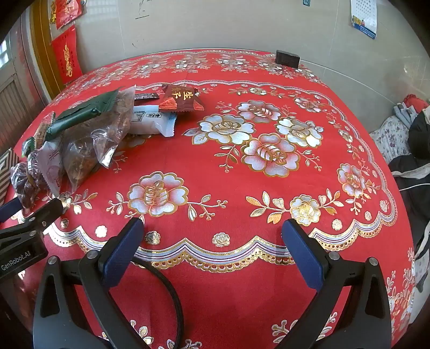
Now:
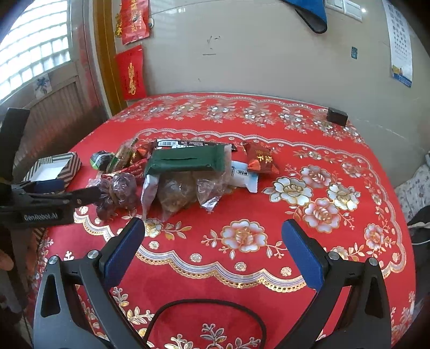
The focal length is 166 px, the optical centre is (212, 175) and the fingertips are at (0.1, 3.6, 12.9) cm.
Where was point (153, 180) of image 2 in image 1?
[49, 145]
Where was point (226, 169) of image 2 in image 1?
[120, 108]
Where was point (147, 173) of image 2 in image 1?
[45, 140]
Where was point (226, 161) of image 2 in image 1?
[125, 103]
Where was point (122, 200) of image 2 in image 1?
[37, 180]
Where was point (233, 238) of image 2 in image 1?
[142, 199]
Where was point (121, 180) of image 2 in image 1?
[33, 158]
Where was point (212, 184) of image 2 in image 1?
[106, 132]
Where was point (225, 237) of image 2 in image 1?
[131, 199]
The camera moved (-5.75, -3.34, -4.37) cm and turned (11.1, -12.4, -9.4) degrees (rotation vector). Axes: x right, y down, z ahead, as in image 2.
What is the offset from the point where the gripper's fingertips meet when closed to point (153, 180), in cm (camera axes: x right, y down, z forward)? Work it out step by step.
Match in image 1: (49, 145)
Lens distortion: too large to triangulate
Estimated depth ≈ 17.7 cm
Right of the camera ≈ -6.7 cm
Down from the camera ≈ 0.5 cm
Offset = (right, down, depth) − fingertips = (-6.7, 0.5, 17.7) − (0.1, 3.6, 12.9) = (-6.8, -3.1, 4.8) cm
Would closing now pinch that exact spot? no
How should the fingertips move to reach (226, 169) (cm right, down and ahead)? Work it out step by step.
Match in image 1: (120, 108)
Lens distortion: too large to triangulate
Estimated depth ≈ 18.7 cm
Right of the camera = (x − centre x) × depth / focal length = (226 − 212) × 18.7 / 166 = 1.6 cm
Down from the camera = (y − centre y) × depth / focal length = (169 − 175) × 18.7 / 166 = -0.7 cm
Offset = (right, down, depth) − fingertips = (1.6, -0.7, 18.7) − (0.1, 3.6, 12.9) = (1.5, -4.3, 5.8) cm
Would closing now pinch that exact spot? no
